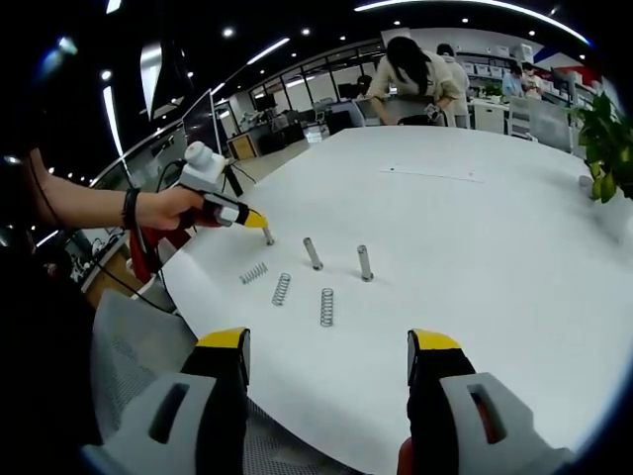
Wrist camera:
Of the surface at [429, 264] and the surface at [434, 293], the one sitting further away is the surface at [429, 264].
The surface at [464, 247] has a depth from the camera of 27.4 cm.
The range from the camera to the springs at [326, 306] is 27.2 cm.
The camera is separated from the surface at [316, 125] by 489.3 cm.
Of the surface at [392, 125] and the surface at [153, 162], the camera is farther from the surface at [153, 162].
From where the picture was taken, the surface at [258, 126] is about 441.5 cm away.
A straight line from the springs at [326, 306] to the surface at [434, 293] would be 14.4 cm long.
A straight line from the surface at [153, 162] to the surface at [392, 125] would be 596.4 cm long.
